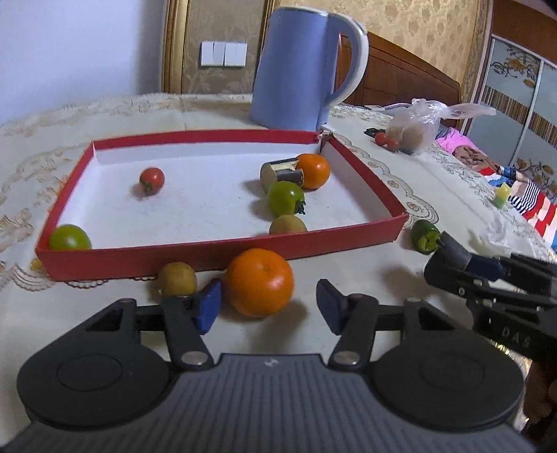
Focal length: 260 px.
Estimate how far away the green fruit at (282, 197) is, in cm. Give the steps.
Actual size ≈ 3.3 cm
Opposite edges: (266, 200), (303, 195)
Size in pixels = √((303 − 266)² + (200 − 195)²) = 37 px
Distance = focal length × actual size / size in pixels = 260 × 3.3 / 37 = 23.2 cm
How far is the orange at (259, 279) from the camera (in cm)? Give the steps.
Actual size ≈ 4.1 cm
Opposite edges: (259, 248), (259, 316)
Size in pixels = 316 − 248 = 68 px
Distance = focal length × actual size / size in pixels = 260 × 4.1 / 68 = 15.7 cm
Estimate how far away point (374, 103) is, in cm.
118.2
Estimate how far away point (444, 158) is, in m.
0.527
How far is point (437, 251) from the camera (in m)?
0.170
